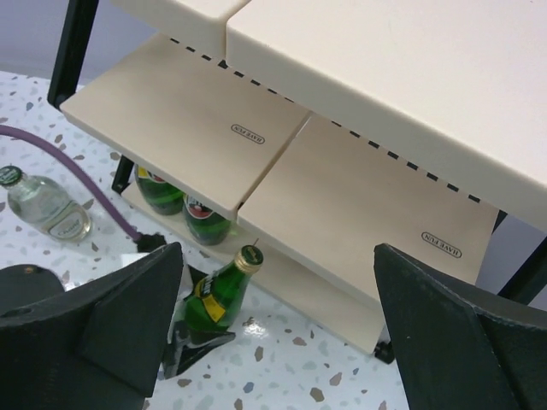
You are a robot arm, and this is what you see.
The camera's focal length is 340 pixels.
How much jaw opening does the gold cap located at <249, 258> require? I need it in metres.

0.027 metres

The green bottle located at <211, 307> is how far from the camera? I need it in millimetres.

363 millimetres

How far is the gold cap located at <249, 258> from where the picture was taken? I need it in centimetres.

33.0 centimetres

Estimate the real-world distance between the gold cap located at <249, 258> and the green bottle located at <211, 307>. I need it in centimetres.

8.1 centimetres

